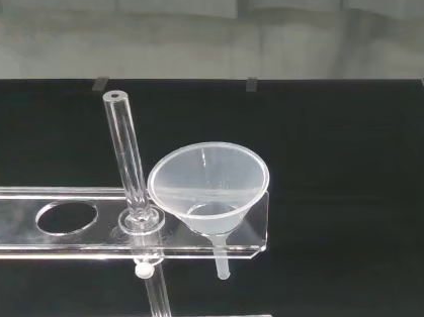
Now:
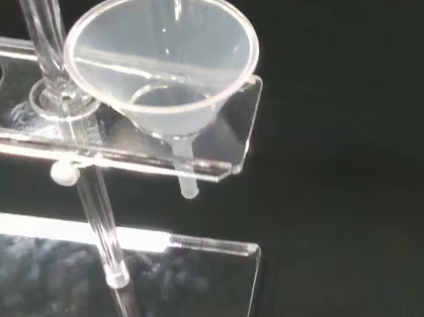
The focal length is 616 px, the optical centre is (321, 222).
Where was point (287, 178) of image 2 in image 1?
[283, 263]
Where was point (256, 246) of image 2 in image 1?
[269, 316]
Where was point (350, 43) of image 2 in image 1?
[314, 158]
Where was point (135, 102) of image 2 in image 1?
[190, 213]
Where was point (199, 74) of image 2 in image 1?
[229, 193]
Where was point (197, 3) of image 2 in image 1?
[226, 150]
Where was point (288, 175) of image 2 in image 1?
[284, 261]
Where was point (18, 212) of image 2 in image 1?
[83, 316]
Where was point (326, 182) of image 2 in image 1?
[313, 262]
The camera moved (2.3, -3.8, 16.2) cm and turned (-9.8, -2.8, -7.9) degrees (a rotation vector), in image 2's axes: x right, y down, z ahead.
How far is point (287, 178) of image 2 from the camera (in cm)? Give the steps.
Match in image 1: (283, 263)
Lens distortion: small
Without the rotation = (283, 263) rotated by (9.8, 2.8, 7.9) degrees = (315, 154)
Disparity in x = 315 - 287 = 28 px
Pixels from centre = 315 - 321 = -6 px
Depth = (focal length * move right - pixels from centre * move ahead) / disparity = (616 * 2.3 - (-6) * 16.2) / 28 = (1416.8 - (-97.2)) / 28 = 1514 / 28 = 54.1 cm
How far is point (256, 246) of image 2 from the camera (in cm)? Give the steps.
Match in image 1: (269, 316)
Lens distortion: small
Without the rotation = (269, 316) rotated by (9.8, 2.8, 7.9) degrees = (295, 204)
Disparity in y = 204 - 246 = -42 px
Pixels from centre = 204 - 222 = -18 px
Depth = (focal length * move down - pixels from centre * move ahead) / disparity = (616 * (-3.8) - (-18) * 16.2) / (-42) = (-2340.8 - (-291.6)) / (-42) = -2049.2 / (-42) = 48.8 cm
